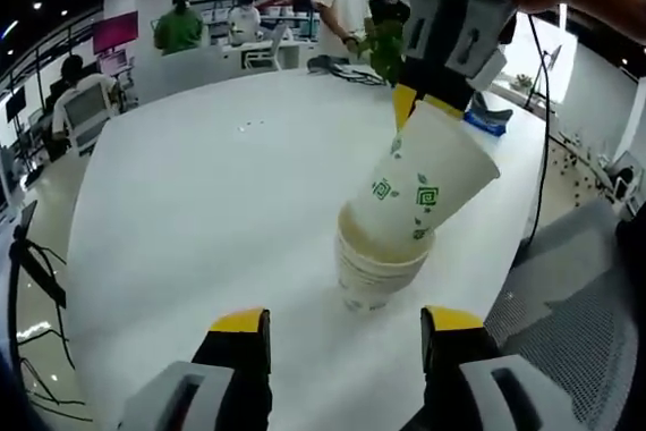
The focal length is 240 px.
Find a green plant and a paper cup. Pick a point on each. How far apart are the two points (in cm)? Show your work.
Green plant: at (384, 41), depth ≈ 70.7 cm
Paper cup: at (434, 168), depth ≈ 12.9 cm
Gap in the image plane ≈ 54.9 cm
Depth gap = 70.7 - 12.9 = 57.8 cm
Straight-line distance = √(gap in the image plane² + depth gap²) = √(54.9² + 57.8²) = 79.7 cm
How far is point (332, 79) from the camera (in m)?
0.970
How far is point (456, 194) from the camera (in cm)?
13.2
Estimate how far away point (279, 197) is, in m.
0.357
